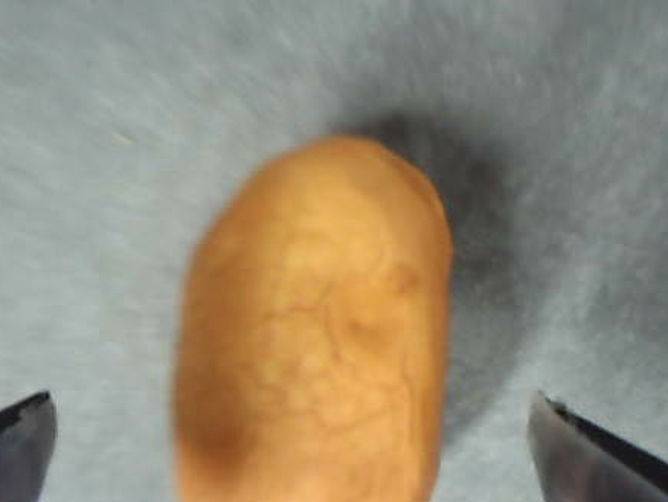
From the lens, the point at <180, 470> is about 133mm away.
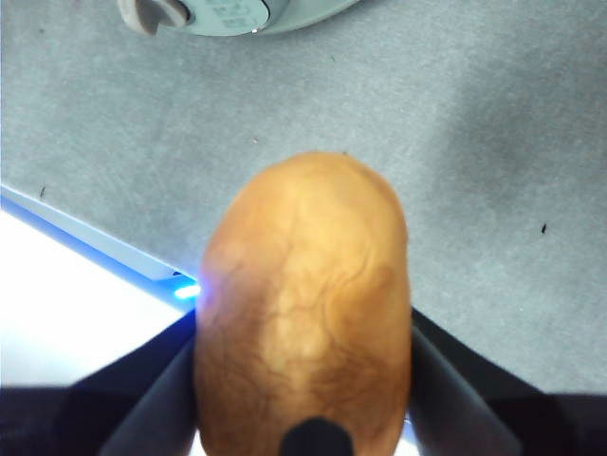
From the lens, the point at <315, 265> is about 86mm away.
